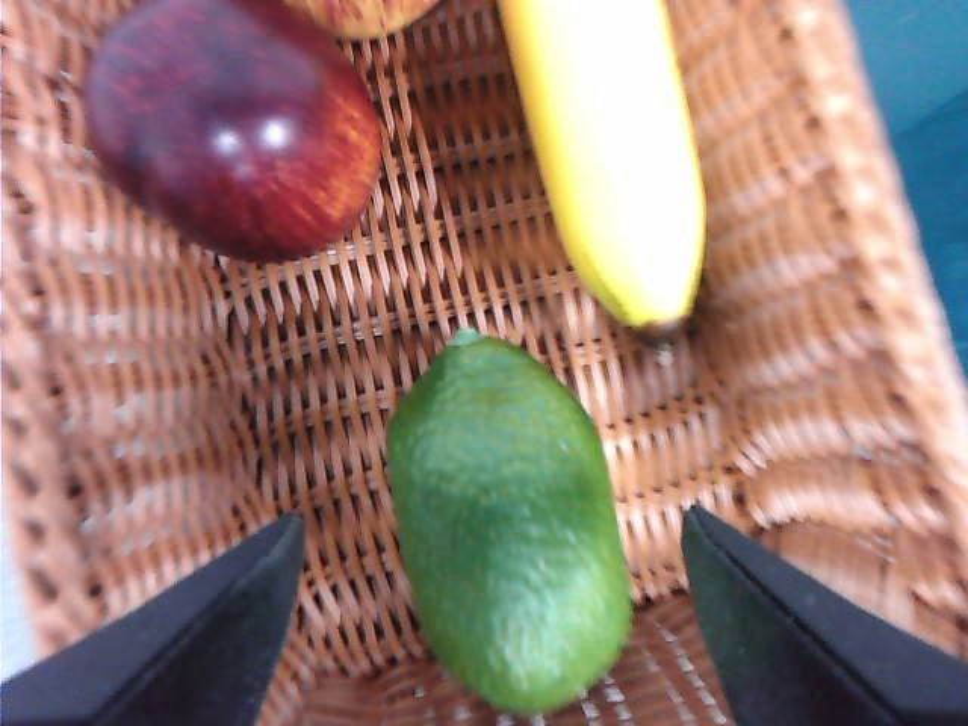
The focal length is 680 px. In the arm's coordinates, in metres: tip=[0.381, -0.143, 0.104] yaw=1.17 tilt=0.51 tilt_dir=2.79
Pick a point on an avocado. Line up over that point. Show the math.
Avocado: pixel (507, 521)
Going straight down, the gripper lands at: (502, 521)
Error right in the picture ≈ 0.001 m
Error up in the picture ≈ 0.000 m
Picture right, in the arm's axes = (cos(yaw), sin(yaw)) = (cos(1.17), sin(1.17)) = (0.390, 0.921)
Picture up, in the arm's axes = (-sin(yaw), cos(yaw)) = (-0.921, 0.390)
Move = error right × picture right + error up × picture up = 0.001 × (0.390, 0.921) + 0.000 × (-0.921, 0.390) = (0.000, 0.001) m
Goal = tip + move = (0.381, -0.143) + (0.000, 0.001) = (0.381, -0.142) m
Distance to move = √(0.000² + 0.001²) = 0.001 m
Lined up before moving (within 0.02 m)? 0.001 < 0.02, so yes
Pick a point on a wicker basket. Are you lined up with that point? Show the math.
Wicker basket: pixel (785, 378)
Going straight down, the gripper lands at: (502, 521)
Error right in the picture ≈ 0.070 m
Error up in the picture ≈ 0.032 m
Picture right, in the arm's axes = (cos(yaw), sin(yaw)) = (cos(1.17), sin(1.17)) = (0.390, 0.921)
Picture up, in the arm's axes = (-sin(yaw), cos(yaw)) = (-0.921, 0.390)
Move = error right × picture right + error up × picture up = 0.070 × (0.390, 0.921) + 0.032 × (-0.921, 0.390) = (-0.002, 0.077) m
Goal = tip + move = (0.381, -0.143) + (-0.002, 0.077) = (0.379, -0.066) m
Distance to move = √((-0.002)² + 0.077²) = 0.077 m
Lined up (within 0.02 m)? 0.077 ≥ 0.02, so no
